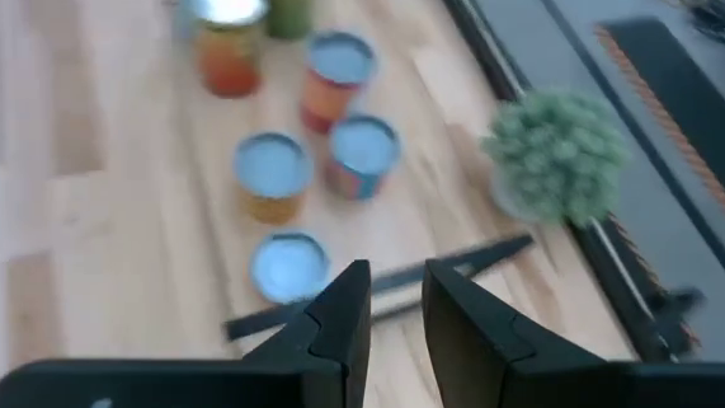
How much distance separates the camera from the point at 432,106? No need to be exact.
54 centimeters

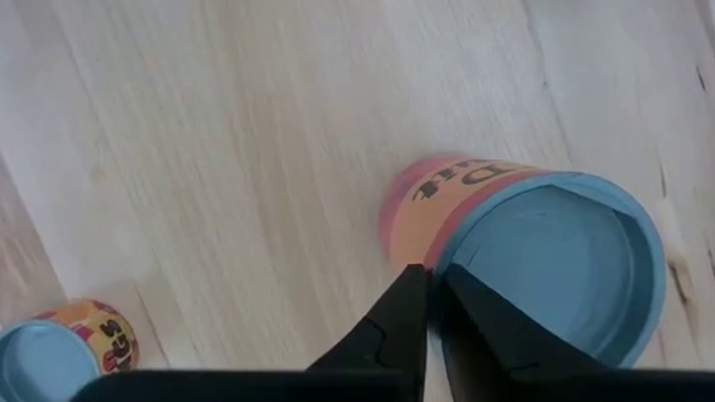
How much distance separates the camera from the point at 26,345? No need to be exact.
25 centimeters

